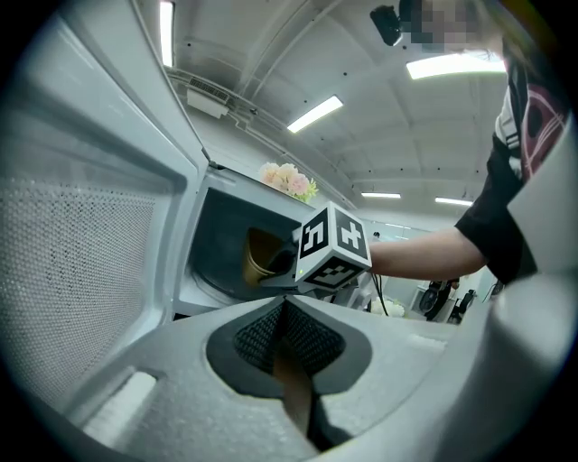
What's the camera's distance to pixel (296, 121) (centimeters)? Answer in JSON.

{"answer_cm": 208.6}

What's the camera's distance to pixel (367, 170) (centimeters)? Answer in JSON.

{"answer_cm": 391.6}

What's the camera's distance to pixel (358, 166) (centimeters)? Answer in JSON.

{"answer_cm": 390.2}

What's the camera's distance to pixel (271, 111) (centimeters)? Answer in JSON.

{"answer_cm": 275.4}

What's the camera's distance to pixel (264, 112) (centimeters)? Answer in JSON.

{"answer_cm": 221.9}

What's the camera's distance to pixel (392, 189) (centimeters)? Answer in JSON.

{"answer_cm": 405.2}

